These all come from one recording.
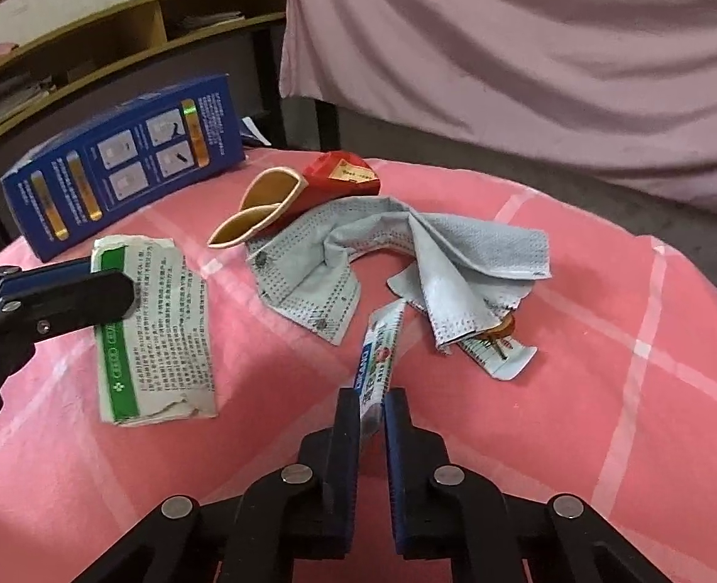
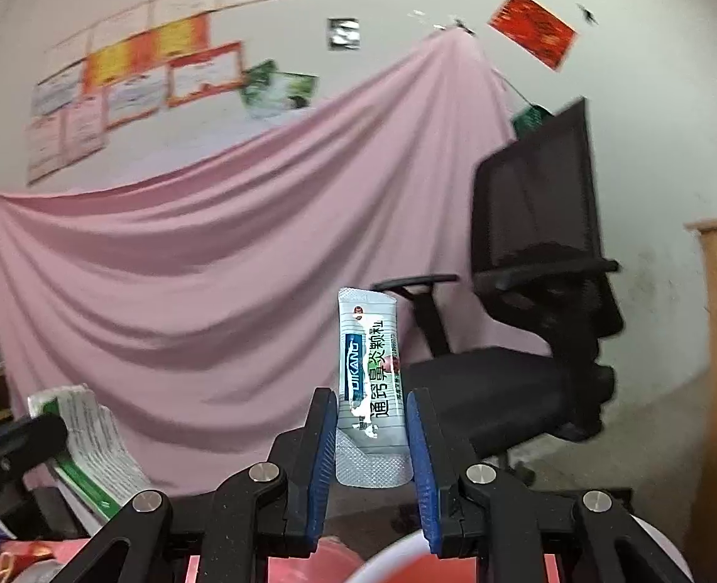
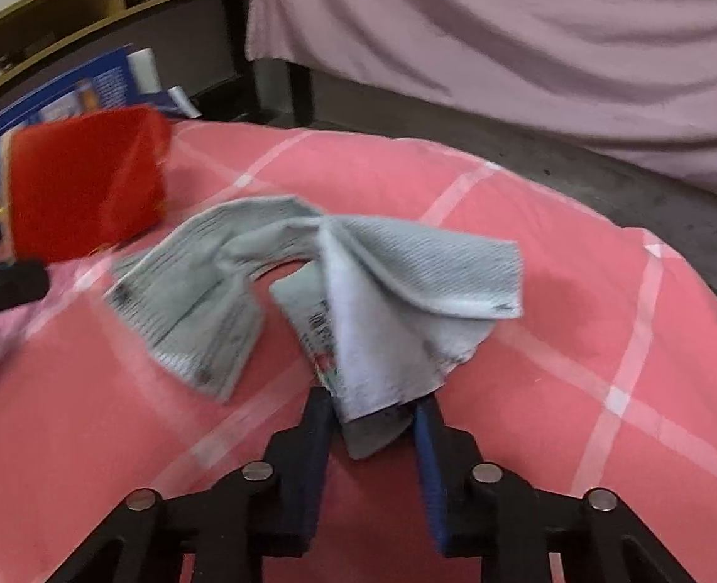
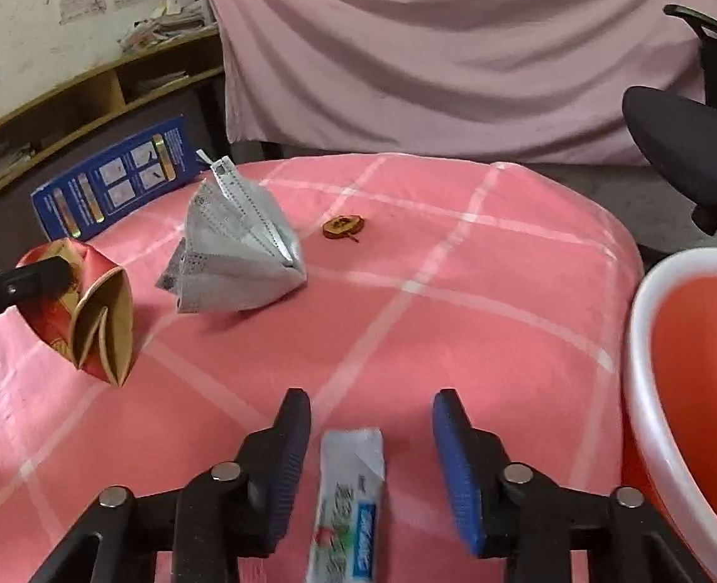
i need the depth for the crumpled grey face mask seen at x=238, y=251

The distance from the camera to the crumpled grey face mask seen at x=238, y=251 is 17.6 centimeters.

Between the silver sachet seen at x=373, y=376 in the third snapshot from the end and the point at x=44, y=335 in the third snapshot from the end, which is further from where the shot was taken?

Of the pair the point at x=44, y=335 in the third snapshot from the end and the silver sachet seen at x=373, y=376 in the third snapshot from the end, the one farther out is the point at x=44, y=335 in the third snapshot from the end.

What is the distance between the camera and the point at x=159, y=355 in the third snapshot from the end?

The image puts the point at x=159, y=355 in the third snapshot from the end at a depth of 99.9 centimeters.

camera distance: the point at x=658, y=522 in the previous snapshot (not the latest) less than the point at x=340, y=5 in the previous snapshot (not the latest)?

Yes

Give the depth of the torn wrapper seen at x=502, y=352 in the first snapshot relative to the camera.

As far as I can tell, the torn wrapper seen at x=502, y=352 in the first snapshot is 16.0 centimeters from the camera.

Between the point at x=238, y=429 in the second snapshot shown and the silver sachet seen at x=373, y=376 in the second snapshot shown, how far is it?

Straight-line distance, the silver sachet seen at x=373, y=376 in the second snapshot shown to the point at x=238, y=429 in the second snapshot shown: 100.3 centimeters.

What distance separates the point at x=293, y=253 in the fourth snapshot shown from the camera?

The point at x=293, y=253 in the fourth snapshot shown has a depth from the camera of 20.5 centimeters.

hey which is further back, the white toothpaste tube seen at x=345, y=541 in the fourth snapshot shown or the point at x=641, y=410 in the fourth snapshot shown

Given the white toothpaste tube seen at x=345, y=541 in the fourth snapshot shown and the point at x=641, y=410 in the fourth snapshot shown, the farther one from the lens is the point at x=641, y=410 in the fourth snapshot shown.

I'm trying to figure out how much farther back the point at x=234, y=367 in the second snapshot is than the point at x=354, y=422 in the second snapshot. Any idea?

From the viewpoint, the point at x=234, y=367 in the second snapshot is farther than the point at x=354, y=422 in the second snapshot by approximately 91.1 centimeters.

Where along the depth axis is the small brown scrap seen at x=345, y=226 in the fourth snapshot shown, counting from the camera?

From where the picture was taken, the small brown scrap seen at x=345, y=226 in the fourth snapshot shown is about 26.9 centimeters away.

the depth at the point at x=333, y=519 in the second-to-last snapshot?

The camera is separated from the point at x=333, y=519 in the second-to-last snapshot by 9.5 centimeters.

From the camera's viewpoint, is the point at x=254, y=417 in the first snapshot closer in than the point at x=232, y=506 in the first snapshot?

No

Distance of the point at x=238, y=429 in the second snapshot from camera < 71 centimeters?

No

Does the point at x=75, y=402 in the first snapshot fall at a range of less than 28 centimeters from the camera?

Yes

